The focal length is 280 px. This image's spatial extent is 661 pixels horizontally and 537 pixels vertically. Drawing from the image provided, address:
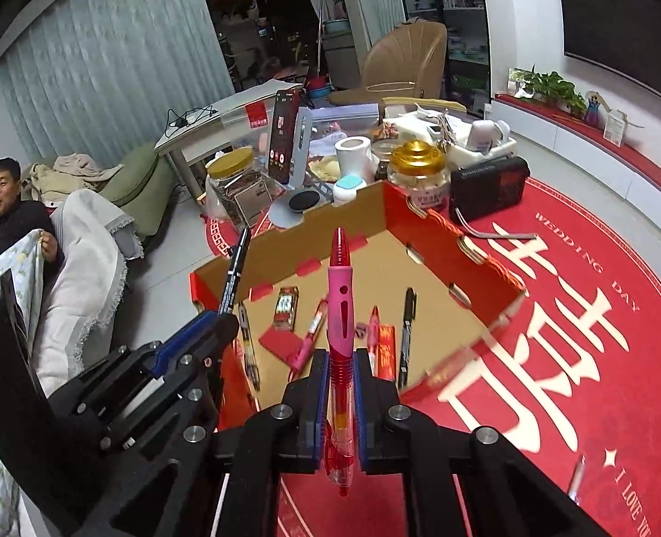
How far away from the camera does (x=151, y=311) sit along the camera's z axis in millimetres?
1112

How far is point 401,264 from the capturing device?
38.3 cm

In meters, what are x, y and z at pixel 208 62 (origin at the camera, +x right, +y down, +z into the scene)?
(-0.913, -1.536, 1.531)

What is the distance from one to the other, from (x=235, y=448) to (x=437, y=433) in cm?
5.5

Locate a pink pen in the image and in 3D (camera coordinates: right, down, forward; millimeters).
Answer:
(341, 319), at (4, 22, 119)

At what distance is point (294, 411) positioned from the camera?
2.93 inches

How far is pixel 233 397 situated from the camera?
0.801 feet

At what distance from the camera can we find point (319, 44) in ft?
9.387

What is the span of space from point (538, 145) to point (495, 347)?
72.40 inches

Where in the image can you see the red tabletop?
(590, 338)

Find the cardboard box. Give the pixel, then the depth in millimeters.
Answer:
[430, 233], 325 millimeters

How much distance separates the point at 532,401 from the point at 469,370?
0.274 ft

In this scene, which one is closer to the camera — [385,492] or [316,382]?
[316,382]

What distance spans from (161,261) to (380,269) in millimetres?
1407

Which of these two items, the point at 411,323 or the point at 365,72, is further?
the point at 365,72

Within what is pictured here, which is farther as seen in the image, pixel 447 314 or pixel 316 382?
pixel 447 314

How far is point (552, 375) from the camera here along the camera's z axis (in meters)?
0.225

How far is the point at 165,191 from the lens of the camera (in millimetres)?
1635

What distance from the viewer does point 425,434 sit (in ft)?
0.201

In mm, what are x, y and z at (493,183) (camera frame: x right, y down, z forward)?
(252, -137, 373)
